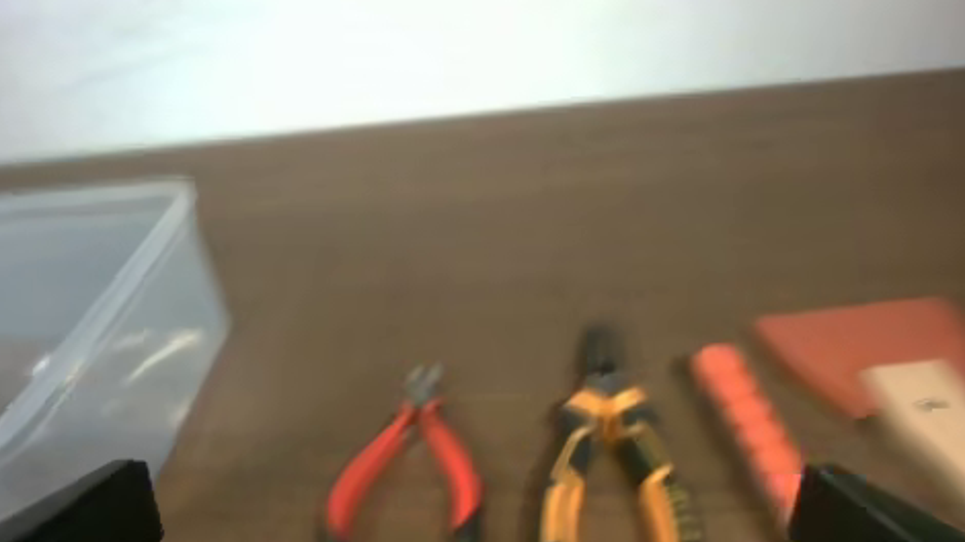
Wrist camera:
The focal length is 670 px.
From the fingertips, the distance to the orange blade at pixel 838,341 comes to 11.7 inches.
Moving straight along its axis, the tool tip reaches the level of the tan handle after 6.0 inches.
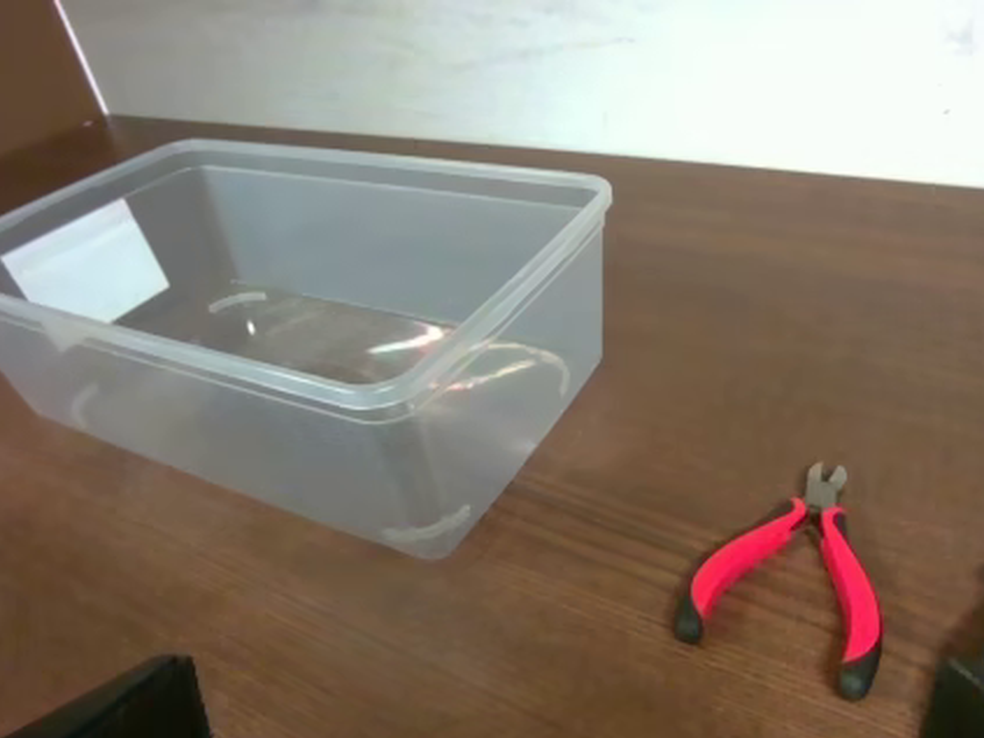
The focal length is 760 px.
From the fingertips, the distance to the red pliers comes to 9.4 inches.
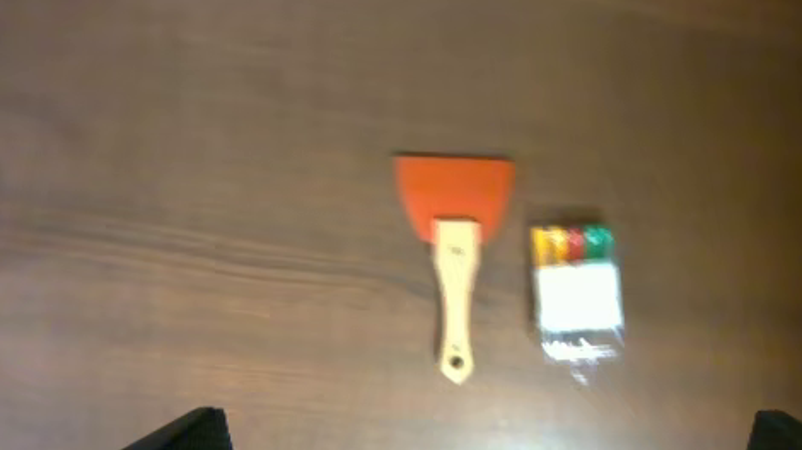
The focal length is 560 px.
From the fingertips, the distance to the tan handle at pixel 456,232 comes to 13.9 inches.
